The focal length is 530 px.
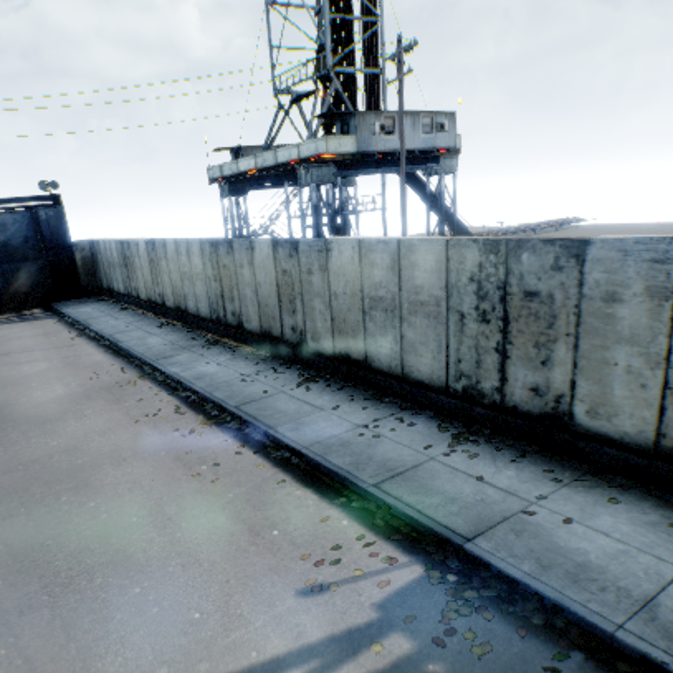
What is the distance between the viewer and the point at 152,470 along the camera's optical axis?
374 inches

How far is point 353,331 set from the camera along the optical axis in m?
12.6

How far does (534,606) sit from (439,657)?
4.38 ft

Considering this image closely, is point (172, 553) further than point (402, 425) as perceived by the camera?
No

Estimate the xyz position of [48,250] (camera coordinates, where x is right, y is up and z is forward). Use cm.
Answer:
(-1711, 505, 3042)

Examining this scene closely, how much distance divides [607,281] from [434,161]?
2611 centimetres

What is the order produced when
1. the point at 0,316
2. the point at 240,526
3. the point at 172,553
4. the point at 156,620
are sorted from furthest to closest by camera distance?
1. the point at 0,316
2. the point at 240,526
3. the point at 172,553
4. the point at 156,620

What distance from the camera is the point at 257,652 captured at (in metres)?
5.32

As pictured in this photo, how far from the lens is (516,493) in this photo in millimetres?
7800

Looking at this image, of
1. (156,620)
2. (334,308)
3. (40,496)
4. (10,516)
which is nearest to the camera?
(156,620)

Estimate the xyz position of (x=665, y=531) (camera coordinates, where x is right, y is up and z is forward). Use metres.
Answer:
(4.05, -2.45, 6.80)

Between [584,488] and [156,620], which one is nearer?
[156,620]

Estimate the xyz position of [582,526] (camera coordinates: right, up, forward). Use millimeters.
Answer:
(3147, -2478, 6965)

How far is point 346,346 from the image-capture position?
1288 centimetres

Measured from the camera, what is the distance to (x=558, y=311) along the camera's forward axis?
8443 millimetres

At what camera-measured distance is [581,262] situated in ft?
26.4

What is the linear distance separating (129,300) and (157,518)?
21.4 m

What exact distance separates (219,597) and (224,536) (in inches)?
50.5

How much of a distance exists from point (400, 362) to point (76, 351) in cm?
1363

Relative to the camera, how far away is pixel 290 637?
18.1 ft

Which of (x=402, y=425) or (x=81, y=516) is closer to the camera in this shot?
(x=81, y=516)

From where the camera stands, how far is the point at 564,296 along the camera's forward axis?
832cm

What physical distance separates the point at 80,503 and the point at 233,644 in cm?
448
